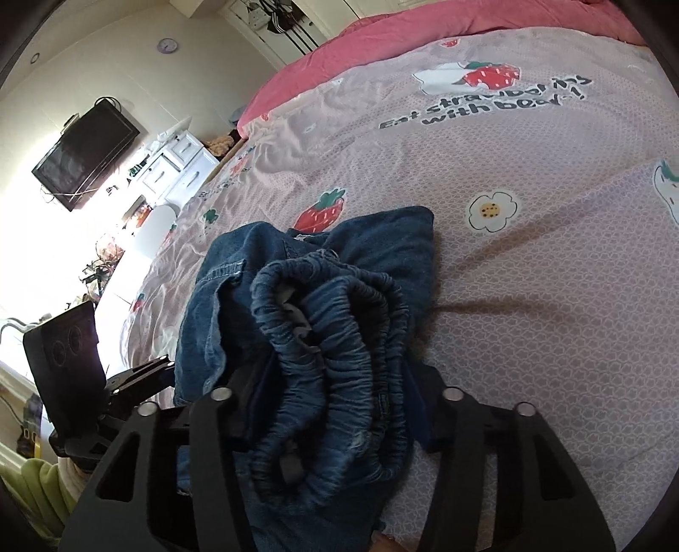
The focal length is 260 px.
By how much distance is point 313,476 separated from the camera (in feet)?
0.25

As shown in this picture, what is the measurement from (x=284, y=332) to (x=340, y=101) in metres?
0.48

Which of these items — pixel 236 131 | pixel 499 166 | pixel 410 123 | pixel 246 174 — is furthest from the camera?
pixel 236 131

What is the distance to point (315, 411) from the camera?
0.09m

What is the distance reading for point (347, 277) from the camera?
102 millimetres

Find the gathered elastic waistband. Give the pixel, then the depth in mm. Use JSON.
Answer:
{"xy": [339, 322], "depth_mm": 95}

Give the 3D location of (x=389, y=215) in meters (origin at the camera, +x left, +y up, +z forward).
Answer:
(-0.029, 0.036, 0.142)

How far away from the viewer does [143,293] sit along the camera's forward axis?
464 mm

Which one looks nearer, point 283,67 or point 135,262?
point 135,262

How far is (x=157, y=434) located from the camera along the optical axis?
0.05m

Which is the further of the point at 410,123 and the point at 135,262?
the point at 135,262

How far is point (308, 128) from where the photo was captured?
0.43 metres

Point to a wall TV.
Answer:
(85,156)

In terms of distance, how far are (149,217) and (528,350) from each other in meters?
1.65

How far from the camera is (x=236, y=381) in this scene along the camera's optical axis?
82mm

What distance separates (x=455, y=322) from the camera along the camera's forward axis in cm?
10.6

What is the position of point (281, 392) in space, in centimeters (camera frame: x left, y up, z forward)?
(2.2, -4.4, 9.2)

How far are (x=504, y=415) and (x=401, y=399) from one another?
0.04m

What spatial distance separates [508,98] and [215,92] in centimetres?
276.4
